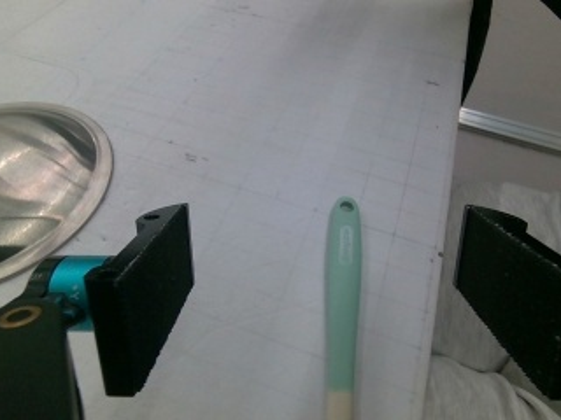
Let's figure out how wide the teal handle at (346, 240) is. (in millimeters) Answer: Around 16 millimeters.
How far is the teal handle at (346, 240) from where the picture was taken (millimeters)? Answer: Around 212 millimeters.
